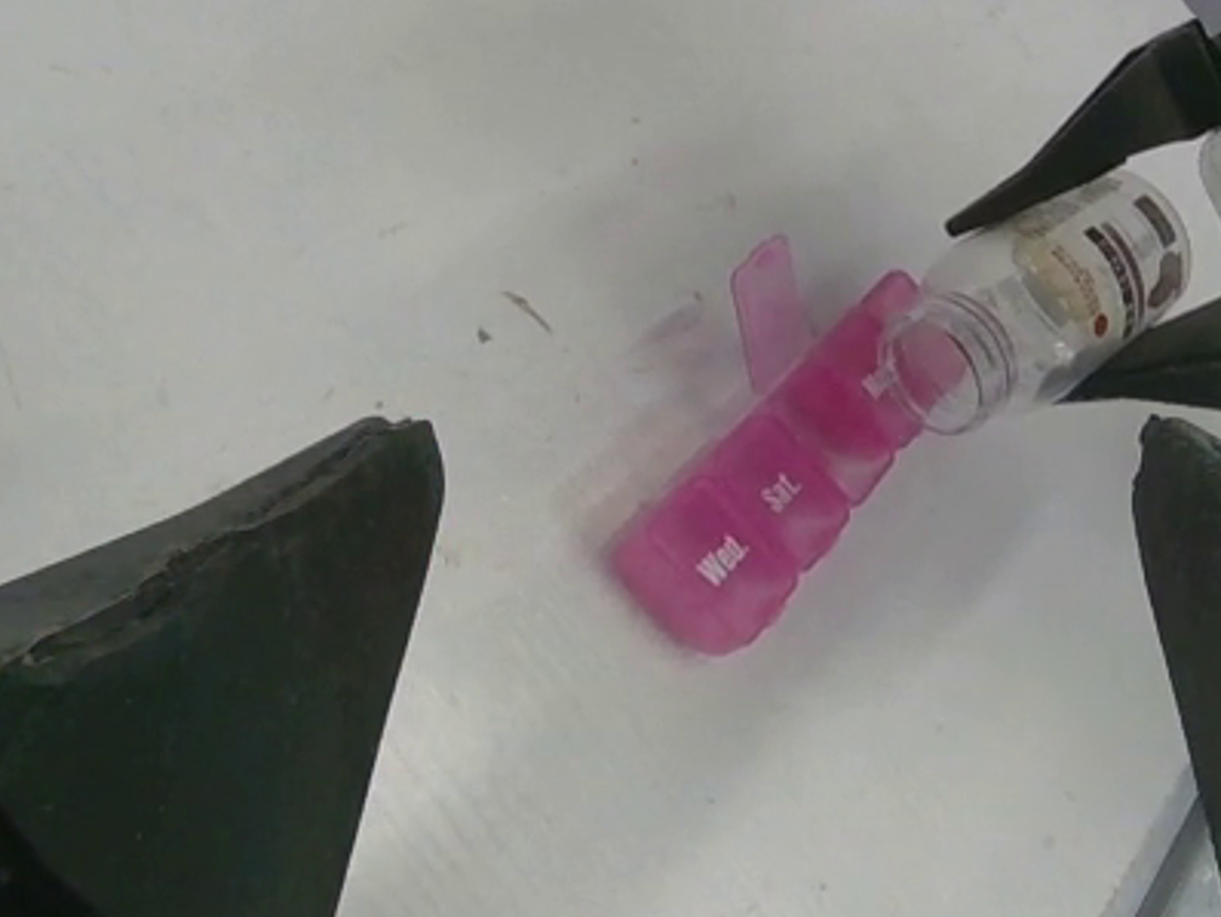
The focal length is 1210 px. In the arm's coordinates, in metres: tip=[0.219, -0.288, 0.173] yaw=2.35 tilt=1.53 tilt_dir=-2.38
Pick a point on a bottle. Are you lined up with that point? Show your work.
Bottle: pixel (1032, 302)
Going straight down, the gripper lands at: (372, 746)
Error right in the image: about 0.120 m
Error up in the image: about 0.114 m
Image right, in the arm's axes = (cos(yaw), sin(yaw)) = (cos(2.35), sin(2.35)) = (-0.703, 0.711)
Image up, in the arm's axes = (-sin(yaw), cos(yaw)) = (-0.711, -0.703)
Move = error right * image right + error up * image up = 0.120 * (-0.703, 0.711) + 0.114 * (-0.711, -0.703) = (-0.165, 0.005) m
Goal = tip + move = (0.219, -0.288) + (-0.165, 0.005) = (0.054, -0.283) m
Distance to move = sqrt((-0.165)^2 + 0.005^2) = 0.165 m
Lined up (within 0.02 m)? 0.165 >= 0.02, so no
